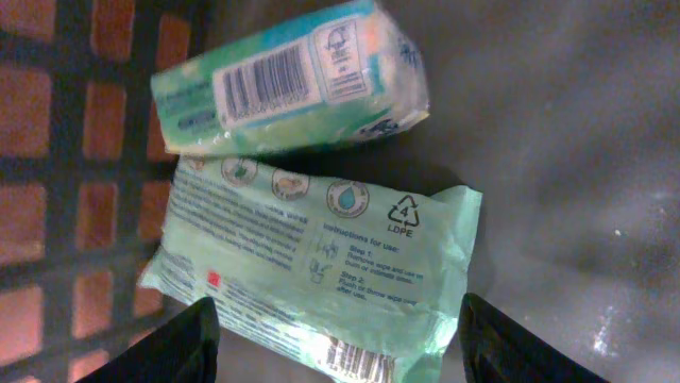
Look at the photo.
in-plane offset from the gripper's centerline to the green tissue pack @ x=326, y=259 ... 0.4 cm left, then 0.7 cm up
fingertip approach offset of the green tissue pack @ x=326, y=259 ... 1.6 cm
